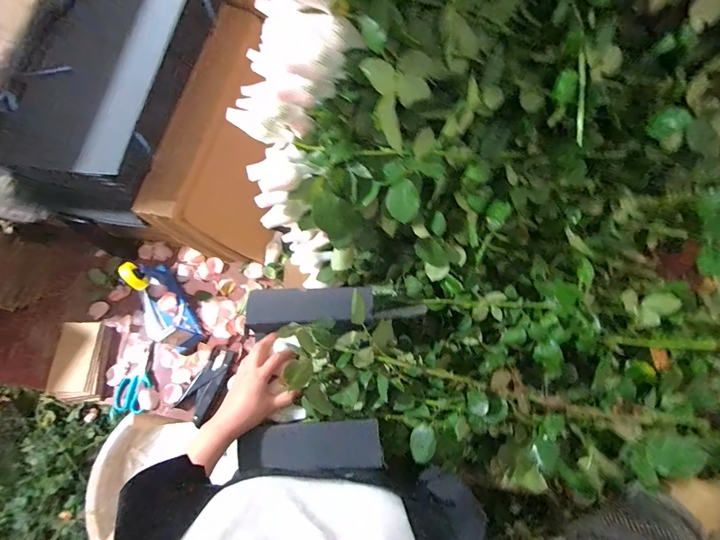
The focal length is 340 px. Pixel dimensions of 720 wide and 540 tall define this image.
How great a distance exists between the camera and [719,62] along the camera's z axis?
515mm

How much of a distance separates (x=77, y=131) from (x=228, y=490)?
0.722 meters

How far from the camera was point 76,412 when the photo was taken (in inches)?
54.96

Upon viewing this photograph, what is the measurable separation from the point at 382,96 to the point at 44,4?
0.691 m

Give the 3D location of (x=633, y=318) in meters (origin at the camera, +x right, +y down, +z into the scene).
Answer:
(0.474, 0.084, 0.597)

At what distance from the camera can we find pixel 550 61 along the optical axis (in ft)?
1.426

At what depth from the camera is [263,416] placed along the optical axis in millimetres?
518

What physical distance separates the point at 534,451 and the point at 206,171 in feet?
2.429

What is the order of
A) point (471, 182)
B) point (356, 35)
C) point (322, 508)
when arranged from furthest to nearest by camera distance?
point (471, 182) > point (356, 35) > point (322, 508)

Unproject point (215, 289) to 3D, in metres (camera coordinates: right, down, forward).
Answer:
(-0.326, 0.044, 0.775)

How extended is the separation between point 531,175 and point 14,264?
103.7cm

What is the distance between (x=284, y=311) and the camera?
589 millimetres

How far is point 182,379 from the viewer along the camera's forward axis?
2.315ft

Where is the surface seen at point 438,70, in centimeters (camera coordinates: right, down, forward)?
(9.4, -24.0, 41.4)

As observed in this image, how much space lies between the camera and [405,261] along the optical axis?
0.656m

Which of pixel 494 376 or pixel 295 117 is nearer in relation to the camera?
pixel 295 117

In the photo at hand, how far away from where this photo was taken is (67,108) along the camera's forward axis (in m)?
0.626

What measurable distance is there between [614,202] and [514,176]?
0.218 m

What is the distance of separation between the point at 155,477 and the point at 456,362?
1.620ft

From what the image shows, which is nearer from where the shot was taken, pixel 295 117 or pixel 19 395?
pixel 295 117

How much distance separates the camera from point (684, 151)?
22.27 inches

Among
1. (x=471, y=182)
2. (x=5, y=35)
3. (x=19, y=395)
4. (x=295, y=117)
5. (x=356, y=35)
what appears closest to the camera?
(x=356, y=35)

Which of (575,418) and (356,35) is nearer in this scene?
(356,35)
